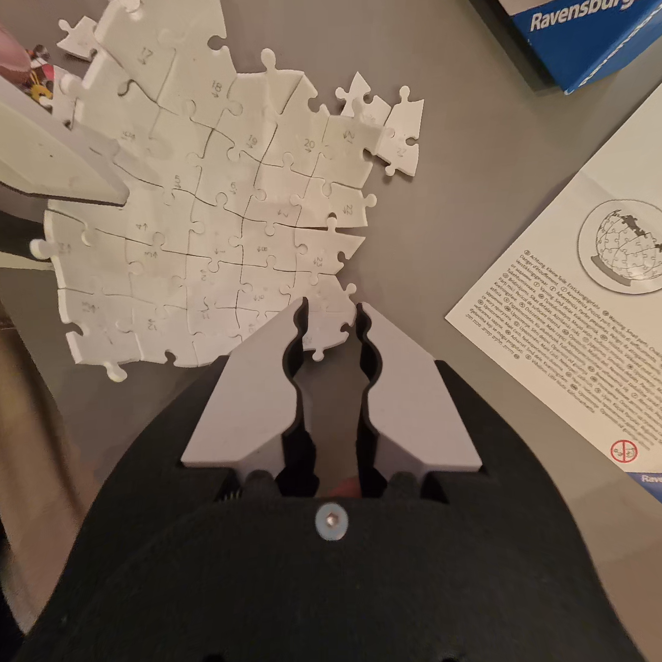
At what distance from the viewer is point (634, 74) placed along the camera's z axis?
5.67 inches

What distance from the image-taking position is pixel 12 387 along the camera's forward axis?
17.7 cm

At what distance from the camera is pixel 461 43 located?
0.152 m

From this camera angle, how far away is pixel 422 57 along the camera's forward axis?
0.154 metres

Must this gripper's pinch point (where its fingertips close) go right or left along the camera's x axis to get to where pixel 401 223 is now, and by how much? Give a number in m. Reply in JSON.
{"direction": "right", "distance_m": 0.039}

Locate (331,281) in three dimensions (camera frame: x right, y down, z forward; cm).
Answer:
(0.0, -2.7, 14.9)

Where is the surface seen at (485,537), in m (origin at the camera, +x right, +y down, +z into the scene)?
(0.027, 0.036, 0.048)

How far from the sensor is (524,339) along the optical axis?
0.147 metres

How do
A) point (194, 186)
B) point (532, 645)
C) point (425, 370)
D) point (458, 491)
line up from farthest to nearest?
1. point (194, 186)
2. point (425, 370)
3. point (458, 491)
4. point (532, 645)

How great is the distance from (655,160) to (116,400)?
0.323m

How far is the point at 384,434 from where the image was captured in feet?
0.227

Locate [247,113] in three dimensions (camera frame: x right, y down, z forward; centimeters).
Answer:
(-3.6, -9.3, 11.8)

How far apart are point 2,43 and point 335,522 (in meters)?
0.144

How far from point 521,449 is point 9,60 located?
166 mm

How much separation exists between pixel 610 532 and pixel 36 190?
27.4cm

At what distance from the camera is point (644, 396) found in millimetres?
140

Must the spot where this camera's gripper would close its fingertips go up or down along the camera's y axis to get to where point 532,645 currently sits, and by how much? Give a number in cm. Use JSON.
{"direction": "down", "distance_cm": 5.7}

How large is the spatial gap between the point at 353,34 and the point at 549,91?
111 millimetres

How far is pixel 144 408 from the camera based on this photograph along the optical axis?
0.165 metres

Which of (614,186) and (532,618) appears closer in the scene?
(532,618)

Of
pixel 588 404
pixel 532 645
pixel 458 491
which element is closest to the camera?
pixel 532 645

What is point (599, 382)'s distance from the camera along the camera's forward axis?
5.62 inches

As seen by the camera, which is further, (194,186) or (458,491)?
(194,186)

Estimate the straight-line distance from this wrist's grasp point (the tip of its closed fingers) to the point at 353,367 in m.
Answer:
0.037

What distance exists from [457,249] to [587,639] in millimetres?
146

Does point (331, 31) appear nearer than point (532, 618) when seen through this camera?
No

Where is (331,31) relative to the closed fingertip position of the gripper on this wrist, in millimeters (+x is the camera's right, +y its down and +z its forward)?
(0, -156, 6)
